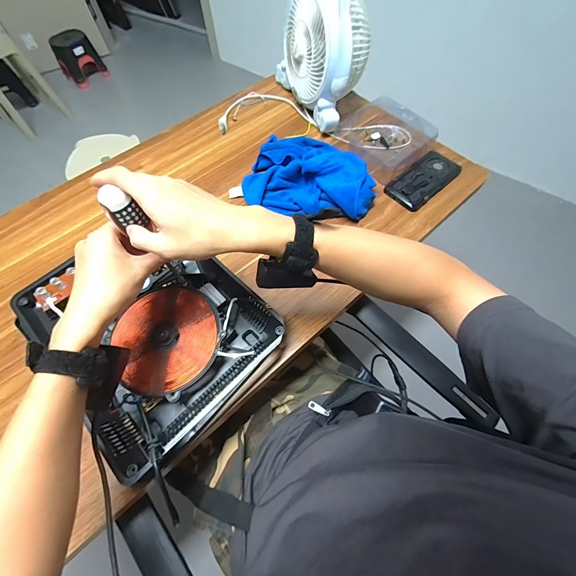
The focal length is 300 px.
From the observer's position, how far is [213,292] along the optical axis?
1.567 ft

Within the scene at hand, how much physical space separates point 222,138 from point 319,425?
64.4 centimetres

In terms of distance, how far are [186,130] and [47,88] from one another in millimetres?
1798

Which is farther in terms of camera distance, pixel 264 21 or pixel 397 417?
pixel 264 21

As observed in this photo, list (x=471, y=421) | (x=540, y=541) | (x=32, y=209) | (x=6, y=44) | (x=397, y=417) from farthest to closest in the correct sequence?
(x=6, y=44) → (x=32, y=209) → (x=471, y=421) → (x=397, y=417) → (x=540, y=541)

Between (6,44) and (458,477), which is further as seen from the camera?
(6,44)

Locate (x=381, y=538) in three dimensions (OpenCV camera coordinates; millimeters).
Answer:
(82, 222, 265)

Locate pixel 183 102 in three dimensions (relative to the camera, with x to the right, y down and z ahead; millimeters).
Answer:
(-798, -1422, 2294)

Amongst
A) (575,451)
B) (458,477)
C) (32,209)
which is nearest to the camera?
(575,451)

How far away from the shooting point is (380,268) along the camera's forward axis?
320 millimetres

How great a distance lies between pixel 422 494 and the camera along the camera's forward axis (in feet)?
0.892

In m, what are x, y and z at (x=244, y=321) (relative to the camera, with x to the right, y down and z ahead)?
(-0.068, 0.053, 0.474)

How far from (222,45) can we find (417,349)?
267.5 cm

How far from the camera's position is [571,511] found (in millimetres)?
192

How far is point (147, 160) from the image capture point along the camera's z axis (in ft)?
2.225

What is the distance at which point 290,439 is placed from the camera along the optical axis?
0.494 meters

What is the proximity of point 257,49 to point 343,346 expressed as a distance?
2208mm

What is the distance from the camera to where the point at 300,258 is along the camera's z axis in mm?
313

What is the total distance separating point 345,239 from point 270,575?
39.2 cm

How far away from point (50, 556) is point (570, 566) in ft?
1.178

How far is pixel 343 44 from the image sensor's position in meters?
0.567

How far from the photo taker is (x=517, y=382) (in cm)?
25.3

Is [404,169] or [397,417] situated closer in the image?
[397,417]
